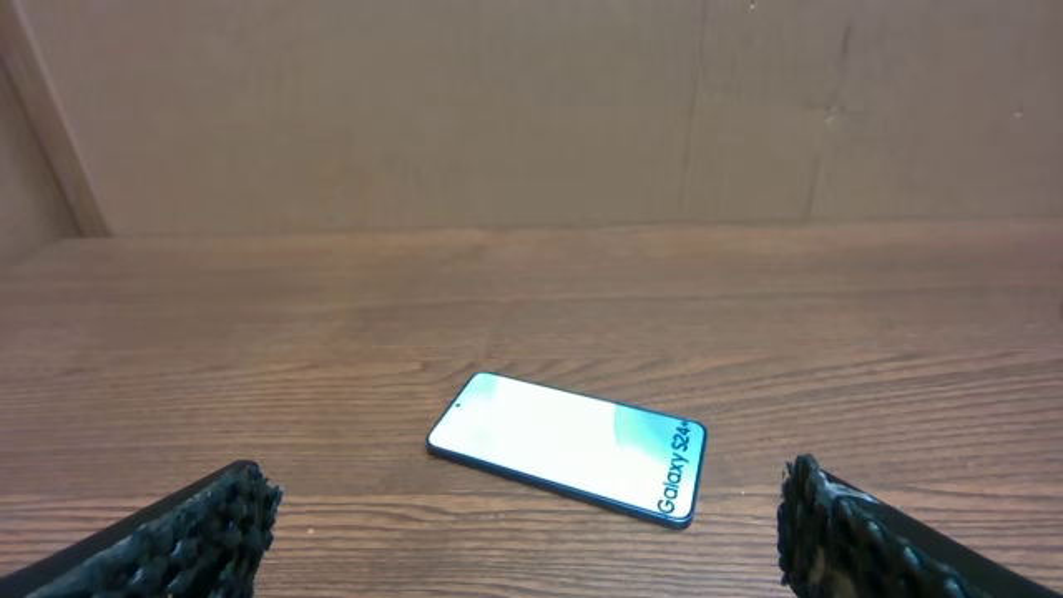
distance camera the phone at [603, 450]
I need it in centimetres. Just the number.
31
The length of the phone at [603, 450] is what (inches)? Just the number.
6
